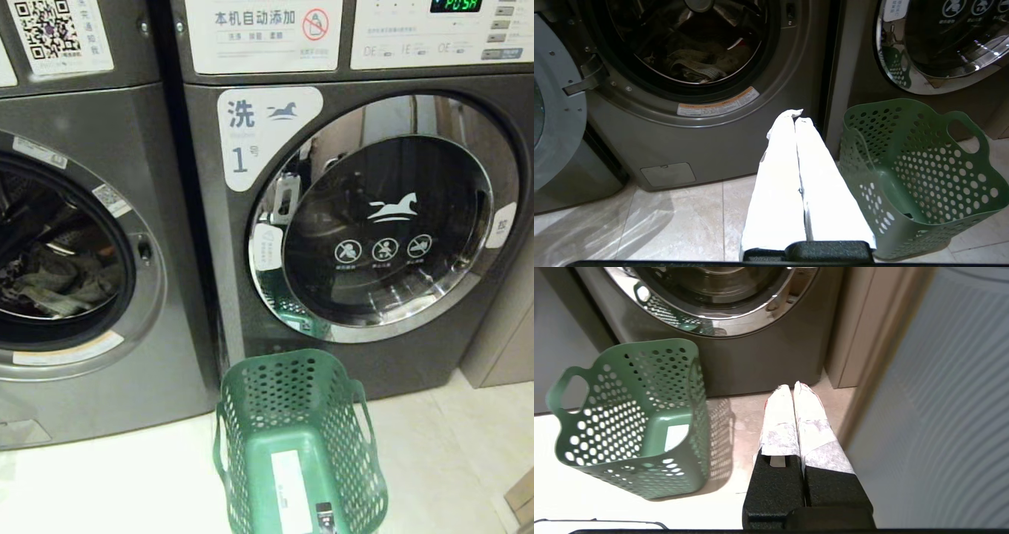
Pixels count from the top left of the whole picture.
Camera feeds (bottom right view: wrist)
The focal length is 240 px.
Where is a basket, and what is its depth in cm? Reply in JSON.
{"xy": [634, 415], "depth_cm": 78.5}
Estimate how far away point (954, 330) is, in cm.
29.6
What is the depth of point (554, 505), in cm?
69.8
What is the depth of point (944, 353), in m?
0.32
